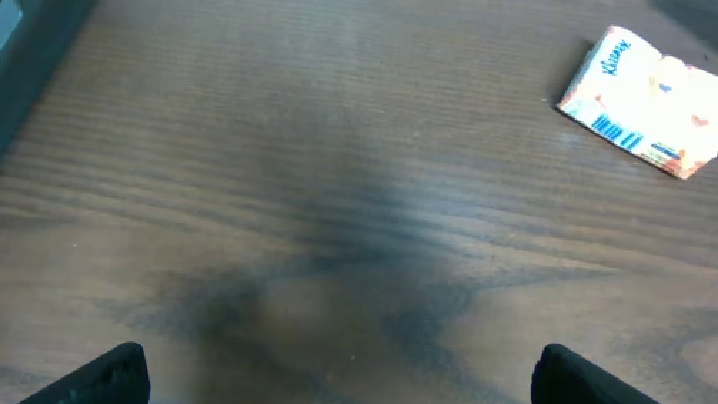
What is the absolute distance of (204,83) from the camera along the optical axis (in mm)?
236

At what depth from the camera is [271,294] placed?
0.194 meters

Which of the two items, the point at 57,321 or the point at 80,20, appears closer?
the point at 57,321

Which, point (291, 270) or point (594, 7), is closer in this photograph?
point (291, 270)

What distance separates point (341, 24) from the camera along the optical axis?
0.265 meters

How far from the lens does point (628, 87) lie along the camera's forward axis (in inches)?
9.04

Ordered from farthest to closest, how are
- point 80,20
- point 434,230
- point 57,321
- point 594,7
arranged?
point 594,7
point 80,20
point 434,230
point 57,321

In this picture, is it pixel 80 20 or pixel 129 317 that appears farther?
pixel 80 20

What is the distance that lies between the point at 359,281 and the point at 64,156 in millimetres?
148

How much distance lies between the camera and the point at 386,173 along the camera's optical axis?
22.6 centimetres

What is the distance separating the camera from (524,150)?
24.3 centimetres

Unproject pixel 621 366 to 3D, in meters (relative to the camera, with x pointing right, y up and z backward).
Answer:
(0.112, -0.070, -0.200)

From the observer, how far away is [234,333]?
7.29 inches

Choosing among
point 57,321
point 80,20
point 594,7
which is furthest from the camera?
point 594,7

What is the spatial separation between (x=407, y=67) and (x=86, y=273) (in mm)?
188

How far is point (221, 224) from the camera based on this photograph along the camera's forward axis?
20.4 centimetres

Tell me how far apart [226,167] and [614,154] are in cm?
19.9

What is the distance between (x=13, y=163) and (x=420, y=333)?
19.8cm

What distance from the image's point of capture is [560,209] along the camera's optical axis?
0.230 meters

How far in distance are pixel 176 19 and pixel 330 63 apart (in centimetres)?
8.9

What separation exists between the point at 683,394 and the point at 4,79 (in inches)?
12.39

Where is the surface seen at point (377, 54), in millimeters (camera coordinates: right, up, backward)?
(10, 81, -258)

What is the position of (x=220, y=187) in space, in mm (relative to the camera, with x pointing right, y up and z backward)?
(-64, 7, -212)
